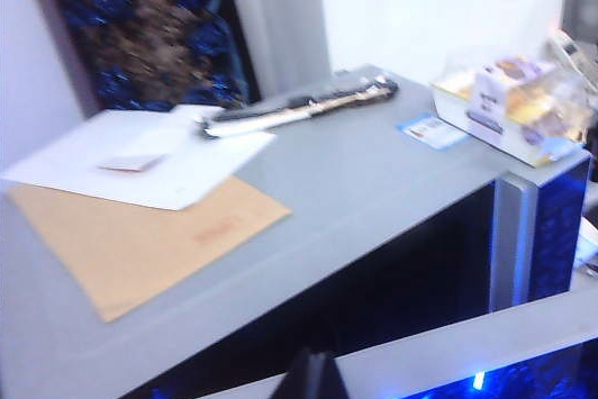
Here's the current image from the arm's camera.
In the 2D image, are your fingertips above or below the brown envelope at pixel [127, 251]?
Below.
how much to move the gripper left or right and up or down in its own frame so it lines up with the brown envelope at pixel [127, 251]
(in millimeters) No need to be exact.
Left 166 millimetres, then down 162 millimetres.
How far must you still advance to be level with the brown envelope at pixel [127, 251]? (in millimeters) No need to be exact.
About 225 millimetres.
